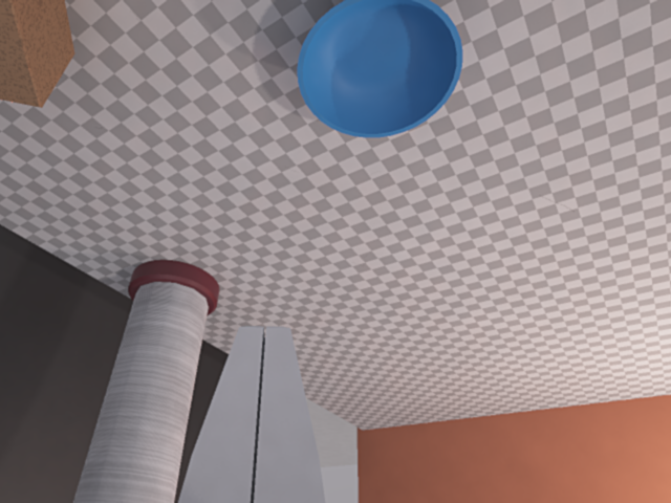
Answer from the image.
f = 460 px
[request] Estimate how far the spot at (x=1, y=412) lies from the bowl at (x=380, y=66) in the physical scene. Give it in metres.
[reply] ~0.528 meters.
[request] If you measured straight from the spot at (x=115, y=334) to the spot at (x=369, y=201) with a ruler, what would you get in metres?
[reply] ~0.461 meters.
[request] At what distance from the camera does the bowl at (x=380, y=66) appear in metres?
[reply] ~0.269 meters.
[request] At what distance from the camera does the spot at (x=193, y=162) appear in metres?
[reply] ~0.334 meters.
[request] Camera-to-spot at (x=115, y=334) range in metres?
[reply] ~0.637 meters.
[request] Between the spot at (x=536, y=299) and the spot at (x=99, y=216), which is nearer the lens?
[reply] The spot at (x=99, y=216).
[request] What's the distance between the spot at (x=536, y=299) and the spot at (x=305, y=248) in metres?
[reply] ~0.242 meters.
